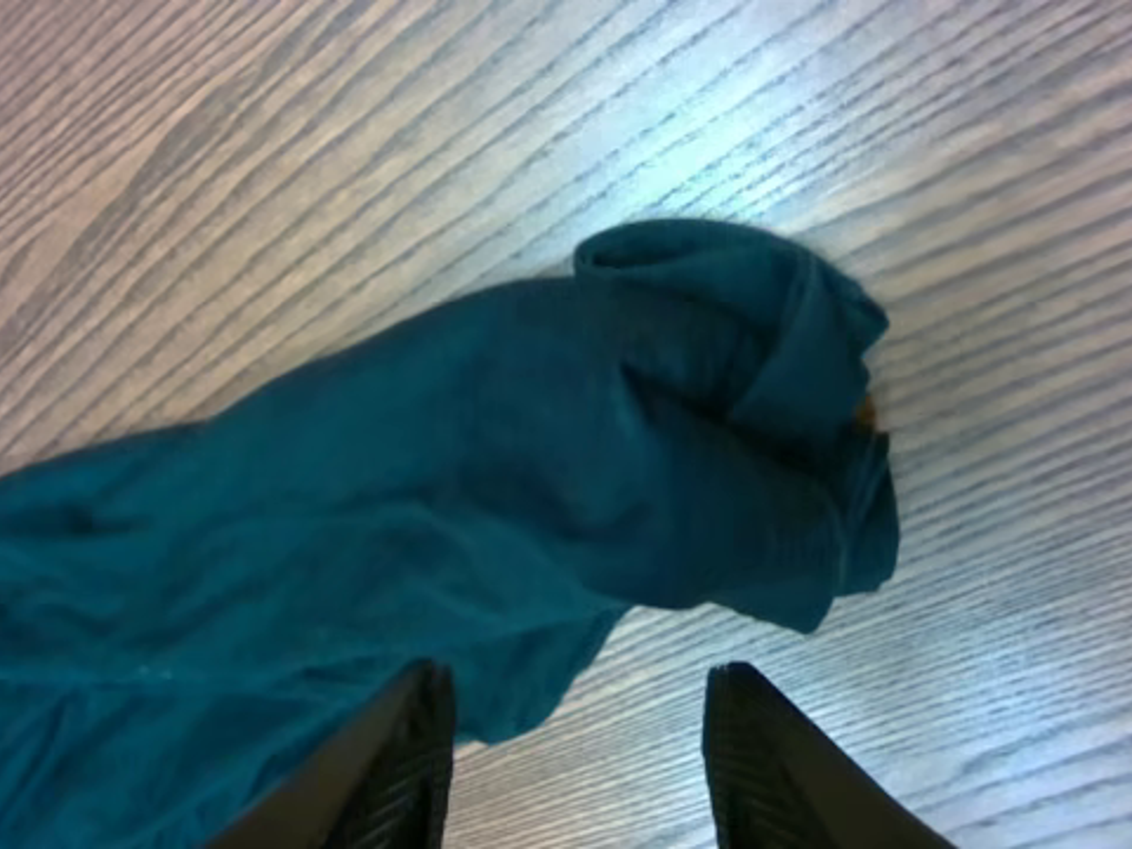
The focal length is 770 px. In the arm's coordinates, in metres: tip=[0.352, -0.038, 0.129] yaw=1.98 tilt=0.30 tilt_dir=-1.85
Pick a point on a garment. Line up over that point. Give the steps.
Garment: at (586, 449)
Going straight down, the gripper lands at: (679, 447)
Error right in the picture ≈ -0.028 m
Error up in the picture ≈ -0.005 m
Picture right, in the arm's axes = (cos(yaw), sin(yaw)) = (cos(1.98), sin(1.98)) = (-0.398, 0.917)
Picture up, in the arm's axes = (-sin(yaw), cos(yaw)) = (-0.917, -0.398)
Move = error right · picture right + error up · picture up = -0.028 · (-0.398, 0.917) + (-0.005) · (-0.917, -0.398) = (0.016, -0.024) m
Target = tip + move = (0.352, -0.038) + (0.016, -0.024) = (0.368, -0.062) m
Distance to move = √(0.016² + (-0.024)²) = 0.029 m
Lined up before moving (within 0.02 m)? 0.029 ≥ 0.02, so no
